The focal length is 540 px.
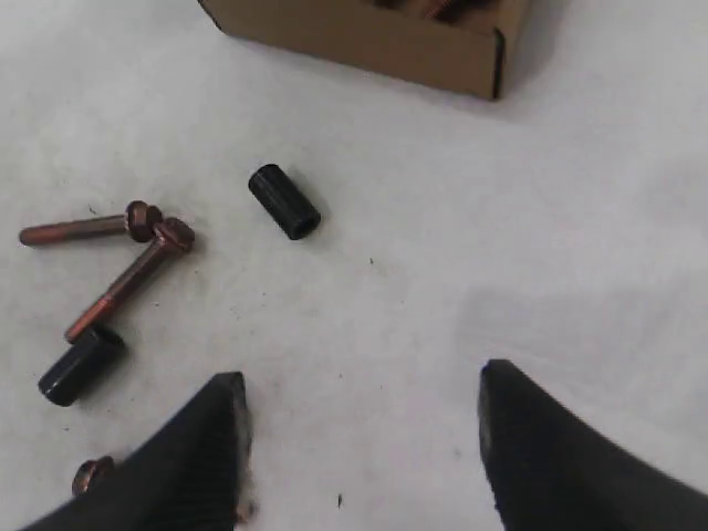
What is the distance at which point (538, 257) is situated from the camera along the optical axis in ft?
0.752

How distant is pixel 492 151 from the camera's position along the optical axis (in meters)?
0.246

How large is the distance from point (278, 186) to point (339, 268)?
4.6 centimetres

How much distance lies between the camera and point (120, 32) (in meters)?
0.311

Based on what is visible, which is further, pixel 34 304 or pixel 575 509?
pixel 34 304

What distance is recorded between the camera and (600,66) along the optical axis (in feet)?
0.809

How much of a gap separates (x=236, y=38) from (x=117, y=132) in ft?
0.264

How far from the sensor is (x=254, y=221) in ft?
0.853

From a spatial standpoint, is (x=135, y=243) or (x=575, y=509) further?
(x=135, y=243)

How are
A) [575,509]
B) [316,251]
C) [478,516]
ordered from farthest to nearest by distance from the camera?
[316,251] > [478,516] > [575,509]

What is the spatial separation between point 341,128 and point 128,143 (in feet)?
0.375

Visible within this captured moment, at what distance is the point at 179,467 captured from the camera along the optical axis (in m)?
0.074

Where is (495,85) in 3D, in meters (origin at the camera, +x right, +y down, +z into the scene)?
(0.061, -0.071, 0.242)

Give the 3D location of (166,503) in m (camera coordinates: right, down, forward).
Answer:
(-0.024, 0.032, 0.068)

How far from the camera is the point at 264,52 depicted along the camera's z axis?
28.7 cm

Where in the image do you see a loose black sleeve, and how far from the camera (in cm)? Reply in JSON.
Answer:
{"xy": [284, 202], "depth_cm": 24.4}

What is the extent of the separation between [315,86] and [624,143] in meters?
0.146

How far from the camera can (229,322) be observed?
0.814ft
